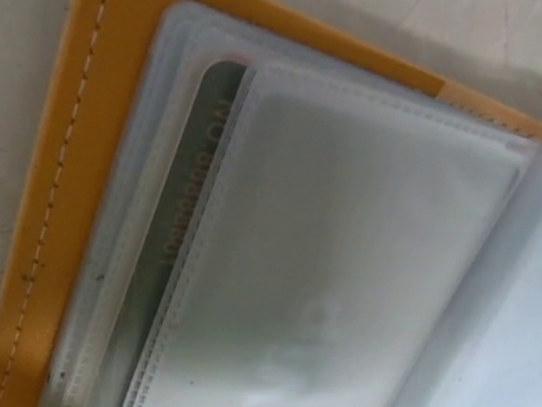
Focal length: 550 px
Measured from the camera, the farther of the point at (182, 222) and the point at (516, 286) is the point at (516, 286).
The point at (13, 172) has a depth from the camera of 7.3cm.
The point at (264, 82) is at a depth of 7.3cm.
